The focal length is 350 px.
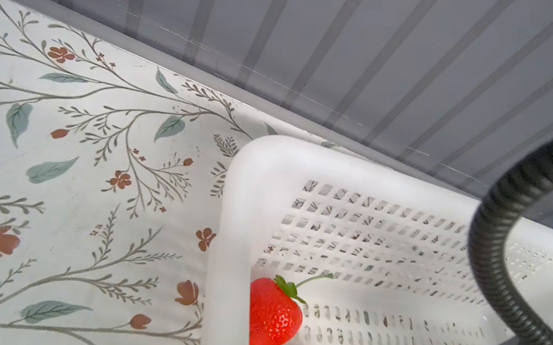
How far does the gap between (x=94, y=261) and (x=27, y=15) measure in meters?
0.193

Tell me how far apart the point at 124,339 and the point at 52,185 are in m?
0.102

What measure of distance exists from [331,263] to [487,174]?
336 millimetres

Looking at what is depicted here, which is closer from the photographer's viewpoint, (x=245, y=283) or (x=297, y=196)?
(x=245, y=283)

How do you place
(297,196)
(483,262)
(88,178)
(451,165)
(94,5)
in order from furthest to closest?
(451,165) > (94,5) > (88,178) > (297,196) > (483,262)

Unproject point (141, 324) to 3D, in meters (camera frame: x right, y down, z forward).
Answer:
(-0.080, 0.085, 0.200)

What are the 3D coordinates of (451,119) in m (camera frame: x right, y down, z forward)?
(0.202, -0.056, 0.403)

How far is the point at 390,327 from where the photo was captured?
27.8 cm

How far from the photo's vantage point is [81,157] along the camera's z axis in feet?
0.781

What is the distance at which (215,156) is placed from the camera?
29.3 cm

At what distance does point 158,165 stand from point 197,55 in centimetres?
14.2

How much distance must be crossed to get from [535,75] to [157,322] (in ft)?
1.332

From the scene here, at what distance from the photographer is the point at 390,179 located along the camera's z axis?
20.2 centimetres

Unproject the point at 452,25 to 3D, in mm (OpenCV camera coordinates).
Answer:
(160, -123, 323)

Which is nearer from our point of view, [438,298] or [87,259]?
[87,259]

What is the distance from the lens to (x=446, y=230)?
230mm

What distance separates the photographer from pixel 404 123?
412 millimetres

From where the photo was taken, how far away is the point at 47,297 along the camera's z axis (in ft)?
0.614

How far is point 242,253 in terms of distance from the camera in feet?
0.457

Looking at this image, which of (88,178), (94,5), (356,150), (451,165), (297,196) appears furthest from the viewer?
(451,165)

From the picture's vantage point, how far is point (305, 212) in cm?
20.6

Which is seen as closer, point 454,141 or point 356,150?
point 356,150

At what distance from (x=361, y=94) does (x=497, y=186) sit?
310 mm
